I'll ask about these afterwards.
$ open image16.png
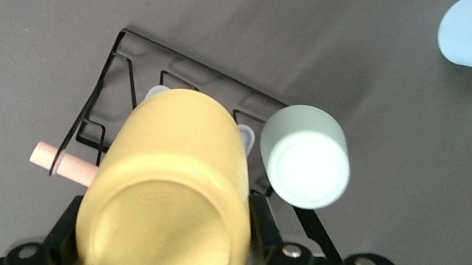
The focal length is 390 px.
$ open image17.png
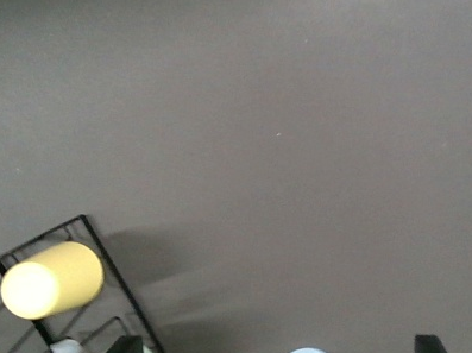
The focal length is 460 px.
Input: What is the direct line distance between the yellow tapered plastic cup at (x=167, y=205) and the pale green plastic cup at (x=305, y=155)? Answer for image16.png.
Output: 6.8 inches
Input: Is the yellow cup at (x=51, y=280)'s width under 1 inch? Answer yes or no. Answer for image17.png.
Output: no
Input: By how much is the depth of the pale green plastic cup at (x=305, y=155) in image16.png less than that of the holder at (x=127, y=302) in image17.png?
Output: 13.9 inches
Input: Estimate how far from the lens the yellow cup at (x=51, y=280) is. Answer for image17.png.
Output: 17.9 inches
